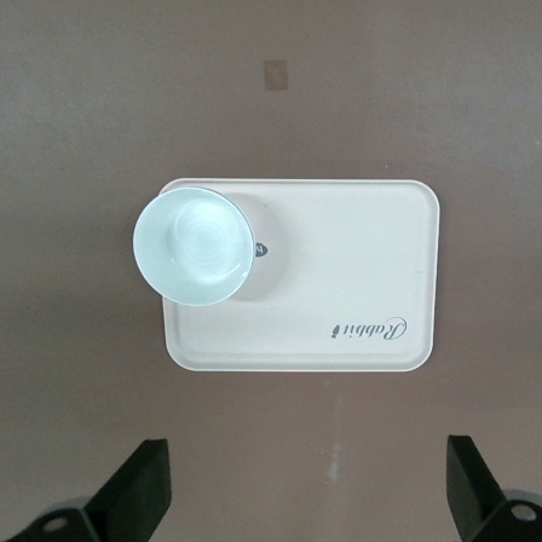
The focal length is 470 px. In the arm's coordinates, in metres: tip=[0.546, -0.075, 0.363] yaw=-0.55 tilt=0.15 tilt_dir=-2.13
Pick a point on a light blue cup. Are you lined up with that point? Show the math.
Light blue cup: at (192, 242)
Going straight down, the gripper lands at: (330, 247)
Error right in the image ~ -0.149 m
Error up in the image ~ 0.012 m
Image right, in the arm's axes = (cos(yaw), sin(yaw)) = (cos(-0.55), sin(-0.55)) = (0.853, -0.523)
Image up, in the arm's axes = (-sin(yaw), cos(yaw)) = (0.523, 0.853)
Move = error right * image right + error up * image up = -0.149 * (0.853, -0.523) + 0.012 * (0.523, 0.853) = (-0.121, 0.088) m
New position = tip + move = (0.546, -0.075) + (-0.121, 0.088) = (0.425, 0.013) m
Distance to move = sqrt((-0.121)**2 + 0.088**2) = 0.150 m
Lined up (within 0.02 m)? 0.150 >= 0.02, so no
